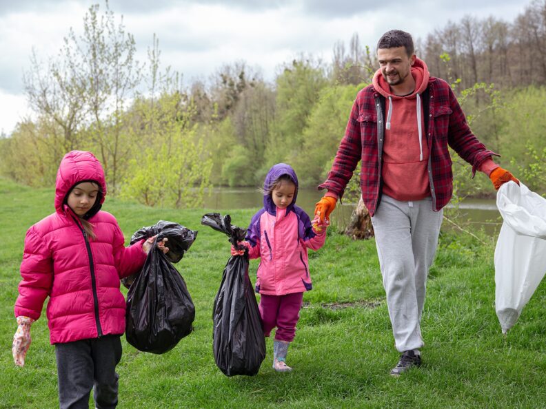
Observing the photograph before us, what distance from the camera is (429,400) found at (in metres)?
3.13

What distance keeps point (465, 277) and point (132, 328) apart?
3639 mm

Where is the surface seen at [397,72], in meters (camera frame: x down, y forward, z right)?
(-0.86, 3.44, 0.81)

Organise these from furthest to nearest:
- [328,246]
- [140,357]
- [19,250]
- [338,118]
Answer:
[338,118] > [19,250] > [328,246] > [140,357]

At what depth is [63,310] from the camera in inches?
109

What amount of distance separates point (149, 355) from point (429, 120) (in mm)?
2986

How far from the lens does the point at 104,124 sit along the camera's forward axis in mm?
19000

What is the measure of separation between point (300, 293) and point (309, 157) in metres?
29.3

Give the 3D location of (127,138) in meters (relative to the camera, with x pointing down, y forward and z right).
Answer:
(-2.43, 19.05, -5.29)

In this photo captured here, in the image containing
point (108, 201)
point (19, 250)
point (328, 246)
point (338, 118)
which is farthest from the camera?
point (338, 118)

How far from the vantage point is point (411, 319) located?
11.7ft

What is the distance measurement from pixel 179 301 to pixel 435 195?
5.95 feet

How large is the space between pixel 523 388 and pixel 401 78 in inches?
83.1

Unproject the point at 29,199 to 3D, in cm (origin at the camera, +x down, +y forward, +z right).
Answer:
(-20, 1972, -921)

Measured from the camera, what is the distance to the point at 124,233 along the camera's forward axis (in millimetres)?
11395

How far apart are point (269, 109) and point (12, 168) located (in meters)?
21.6

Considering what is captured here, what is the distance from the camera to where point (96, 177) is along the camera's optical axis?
288cm

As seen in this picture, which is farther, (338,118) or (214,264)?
(338,118)

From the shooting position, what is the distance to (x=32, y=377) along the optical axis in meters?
4.12

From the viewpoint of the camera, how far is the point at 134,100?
61.7 ft

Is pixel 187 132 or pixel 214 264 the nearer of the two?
pixel 214 264

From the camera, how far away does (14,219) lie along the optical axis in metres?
15.2
